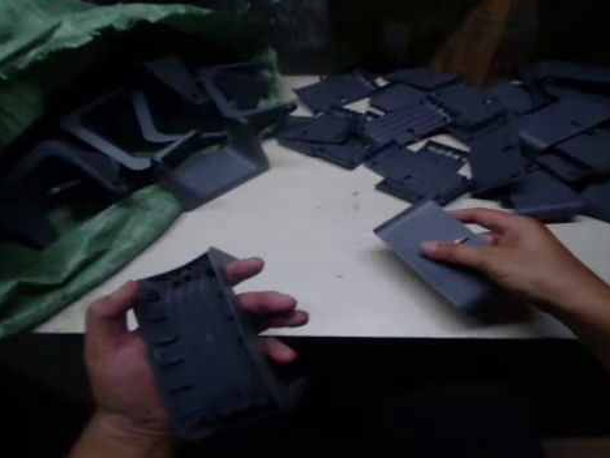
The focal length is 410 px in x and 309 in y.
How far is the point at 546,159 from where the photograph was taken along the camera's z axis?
48.3 cm

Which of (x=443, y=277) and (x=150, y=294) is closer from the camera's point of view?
(x=150, y=294)

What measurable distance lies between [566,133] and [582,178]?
8.4cm

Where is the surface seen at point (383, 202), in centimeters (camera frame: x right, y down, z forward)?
(10.0, -4.5, 51.8)

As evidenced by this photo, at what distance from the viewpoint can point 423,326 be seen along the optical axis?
0.408 m

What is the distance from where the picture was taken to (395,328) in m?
0.409

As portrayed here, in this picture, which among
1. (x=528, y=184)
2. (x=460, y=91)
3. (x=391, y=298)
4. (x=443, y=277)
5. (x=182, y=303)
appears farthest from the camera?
(x=460, y=91)

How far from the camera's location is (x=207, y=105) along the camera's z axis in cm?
59.3

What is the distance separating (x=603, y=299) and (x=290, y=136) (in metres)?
0.466

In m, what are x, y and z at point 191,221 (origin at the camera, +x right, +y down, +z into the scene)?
(-0.139, -0.012, 0.513)

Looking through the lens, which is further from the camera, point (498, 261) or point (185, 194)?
point (185, 194)

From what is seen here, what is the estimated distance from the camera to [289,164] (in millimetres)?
571

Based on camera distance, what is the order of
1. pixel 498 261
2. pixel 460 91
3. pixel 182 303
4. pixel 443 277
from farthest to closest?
pixel 460 91 > pixel 443 277 > pixel 498 261 > pixel 182 303

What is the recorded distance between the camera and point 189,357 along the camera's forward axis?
279mm

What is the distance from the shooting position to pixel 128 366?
273 millimetres

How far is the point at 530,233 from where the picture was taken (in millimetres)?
335

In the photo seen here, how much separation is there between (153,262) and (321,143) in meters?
0.312

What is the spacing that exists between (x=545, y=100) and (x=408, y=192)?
266 mm

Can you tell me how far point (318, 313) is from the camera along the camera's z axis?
1.383 feet

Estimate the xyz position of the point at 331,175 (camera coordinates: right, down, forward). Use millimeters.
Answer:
(37, -97, 553)

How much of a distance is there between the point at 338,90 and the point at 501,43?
10.19 inches

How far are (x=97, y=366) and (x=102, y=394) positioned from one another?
0.074ft

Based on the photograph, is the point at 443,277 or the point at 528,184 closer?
the point at 443,277
